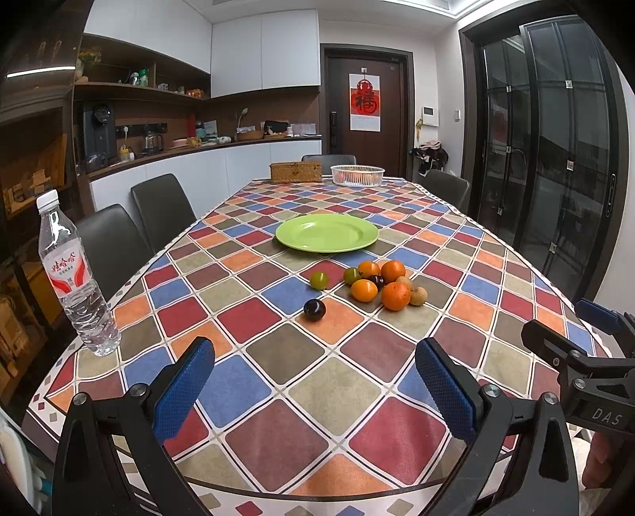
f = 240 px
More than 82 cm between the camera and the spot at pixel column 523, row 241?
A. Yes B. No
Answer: A.
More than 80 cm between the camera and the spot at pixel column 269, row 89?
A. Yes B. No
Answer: A.
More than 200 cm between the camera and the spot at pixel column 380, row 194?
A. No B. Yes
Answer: A.
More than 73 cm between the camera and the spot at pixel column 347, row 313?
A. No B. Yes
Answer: A.
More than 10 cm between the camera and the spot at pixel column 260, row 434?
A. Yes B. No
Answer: A.
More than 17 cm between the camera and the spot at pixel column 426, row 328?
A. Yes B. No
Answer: A.
